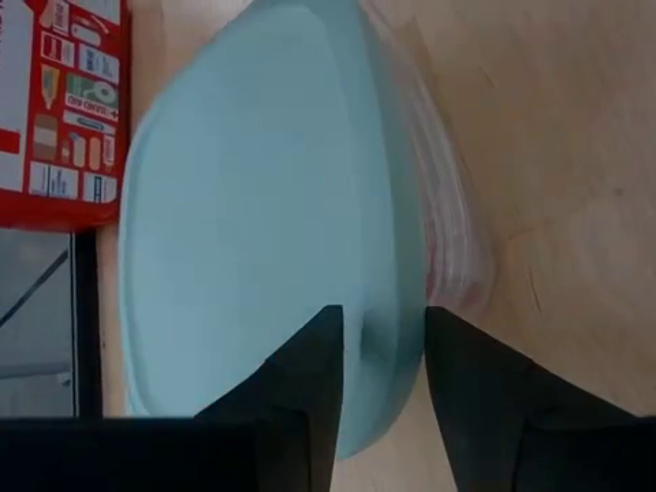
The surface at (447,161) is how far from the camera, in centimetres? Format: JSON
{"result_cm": 17.8}

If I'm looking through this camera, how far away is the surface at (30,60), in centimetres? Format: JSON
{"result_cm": 37.3}

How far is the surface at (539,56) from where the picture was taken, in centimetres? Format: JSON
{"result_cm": 16.0}

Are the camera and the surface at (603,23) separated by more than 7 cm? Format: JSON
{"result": true}

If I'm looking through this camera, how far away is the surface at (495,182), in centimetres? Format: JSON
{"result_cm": 16.7}

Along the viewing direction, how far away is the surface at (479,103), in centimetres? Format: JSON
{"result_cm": 17.5}

